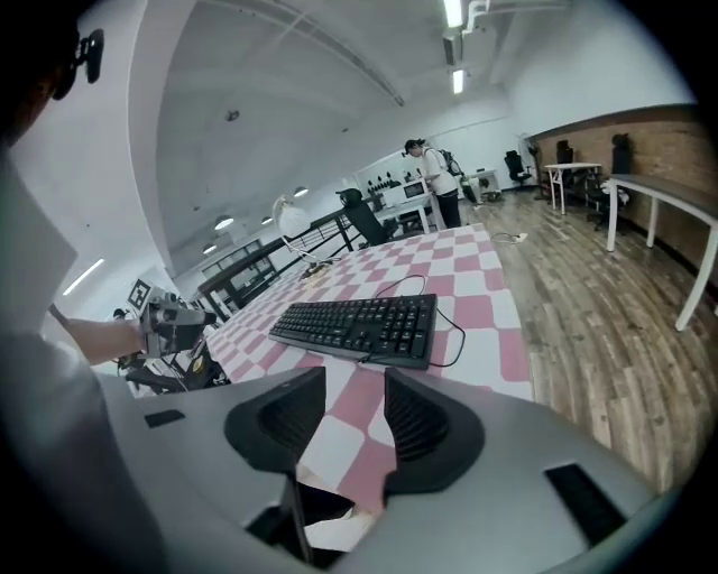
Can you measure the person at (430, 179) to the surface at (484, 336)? 254.0cm
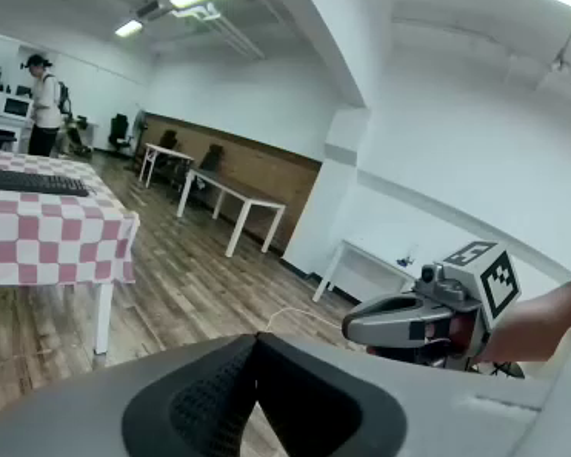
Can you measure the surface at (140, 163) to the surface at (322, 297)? 488.6cm
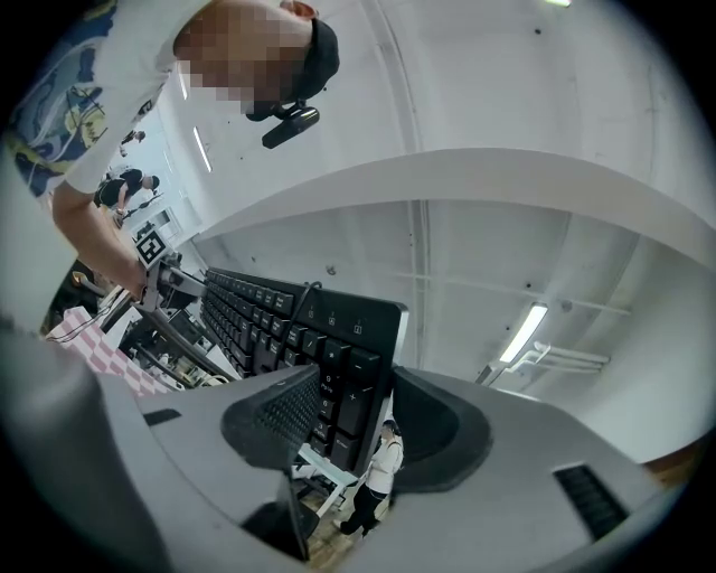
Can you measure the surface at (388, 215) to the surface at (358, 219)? 56.8cm
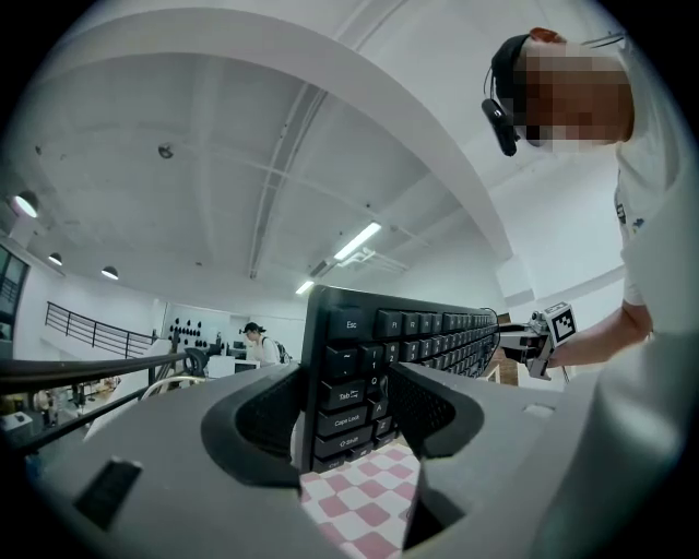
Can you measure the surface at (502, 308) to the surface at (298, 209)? 395.0cm
